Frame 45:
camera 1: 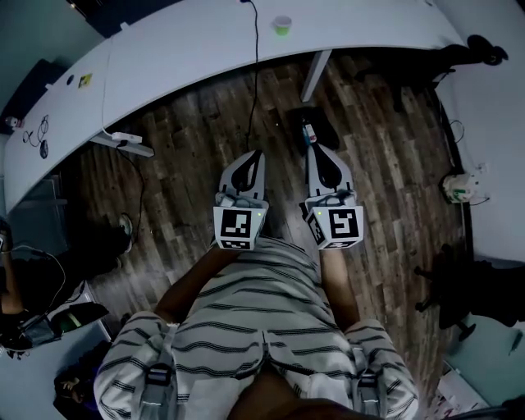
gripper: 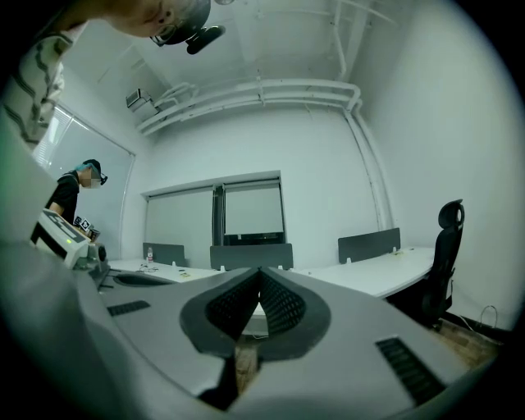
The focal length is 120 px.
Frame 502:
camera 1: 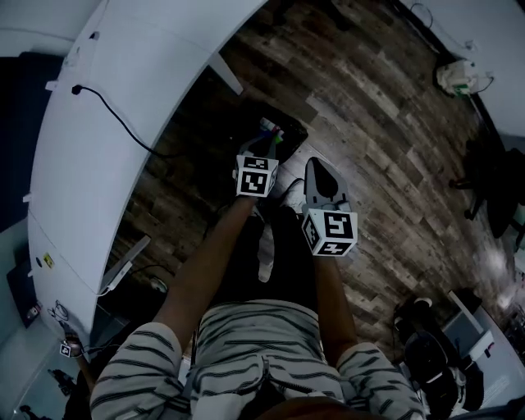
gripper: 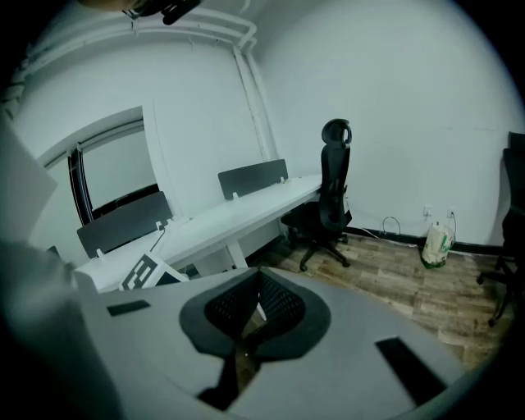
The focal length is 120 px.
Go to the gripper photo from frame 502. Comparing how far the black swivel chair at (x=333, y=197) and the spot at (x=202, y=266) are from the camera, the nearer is the black swivel chair at (x=333, y=197).
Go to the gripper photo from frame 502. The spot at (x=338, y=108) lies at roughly 0.88 metres from the camera.
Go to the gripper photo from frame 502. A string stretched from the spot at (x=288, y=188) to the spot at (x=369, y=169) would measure 0.85 metres.
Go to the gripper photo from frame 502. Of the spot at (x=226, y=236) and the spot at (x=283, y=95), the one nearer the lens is the spot at (x=226, y=236).
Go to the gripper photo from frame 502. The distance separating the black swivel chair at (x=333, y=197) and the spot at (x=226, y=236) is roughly 0.84 metres.
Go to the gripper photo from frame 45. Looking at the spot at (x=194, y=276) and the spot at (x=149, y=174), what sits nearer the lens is the spot at (x=194, y=276).
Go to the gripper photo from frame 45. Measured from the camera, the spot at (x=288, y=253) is 1.05 metres away.
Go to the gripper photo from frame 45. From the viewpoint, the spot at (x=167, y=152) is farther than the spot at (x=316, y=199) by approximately 0.39 metres.
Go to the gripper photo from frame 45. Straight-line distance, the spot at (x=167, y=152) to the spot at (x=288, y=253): 2.24 metres.
